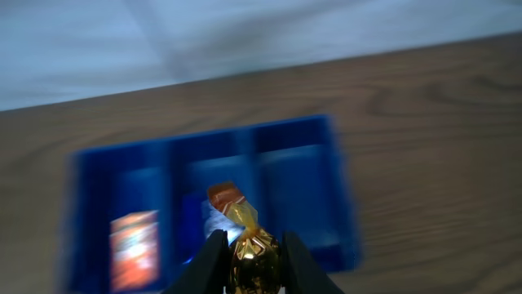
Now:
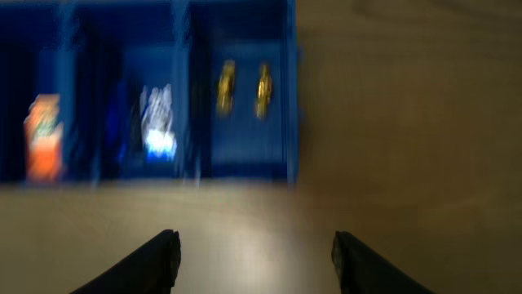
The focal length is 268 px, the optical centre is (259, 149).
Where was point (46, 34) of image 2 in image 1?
[134, 161]
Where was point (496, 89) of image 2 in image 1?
[510, 158]
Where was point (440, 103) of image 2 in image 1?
[466, 175]
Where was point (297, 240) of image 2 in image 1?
out of view
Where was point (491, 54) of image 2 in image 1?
[494, 130]
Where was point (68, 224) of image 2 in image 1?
out of view
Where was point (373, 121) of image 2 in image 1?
[412, 198]
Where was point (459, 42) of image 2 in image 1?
[464, 123]
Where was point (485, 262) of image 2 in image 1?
out of view
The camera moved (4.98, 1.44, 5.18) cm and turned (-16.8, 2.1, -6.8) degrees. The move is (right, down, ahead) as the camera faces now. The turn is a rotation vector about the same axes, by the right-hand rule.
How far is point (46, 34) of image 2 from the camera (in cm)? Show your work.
Match in image 1: (134, 161)
Lens distortion: small
With the camera's turn undone = (134, 161) rotated by (16.8, -2.1, 6.8) degrees = (121, 64)
Shift in x = 121 - 46 = 75 px
Pixels from centre = 121 - 259 = -138 px
Depth = (focal length * move right - pixels from centre * move ahead) / shift = (268 * 4.98 - (-138) * 5.18) / 75 = (1334.64 - (-714.84)) / 75 = 2049.48 / 75 = 27.3 cm
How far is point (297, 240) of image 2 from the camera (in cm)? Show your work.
Match in image 1: out of view, so can't triangulate
Estimated depth ~ 29.1 cm
